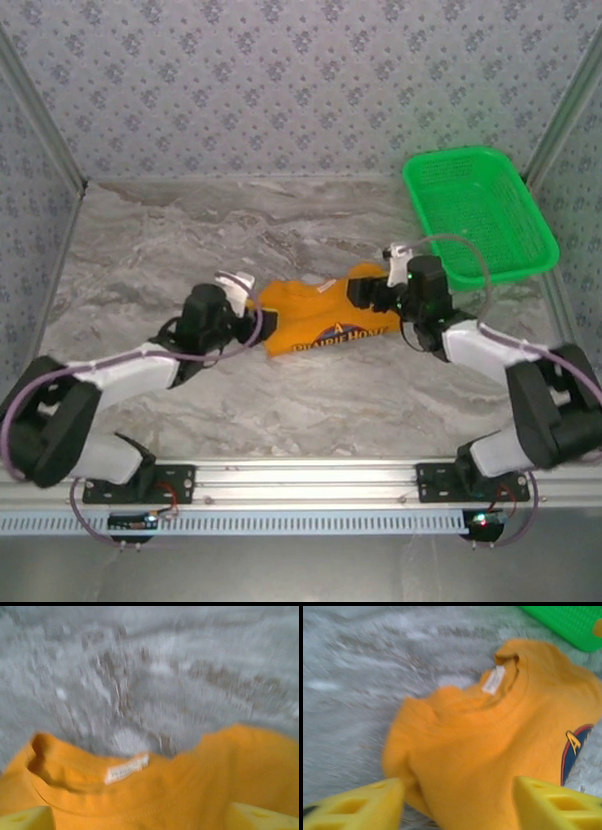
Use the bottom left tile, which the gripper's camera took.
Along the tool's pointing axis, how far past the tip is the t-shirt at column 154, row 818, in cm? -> ~5.7 cm
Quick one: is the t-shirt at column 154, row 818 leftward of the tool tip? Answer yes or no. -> no
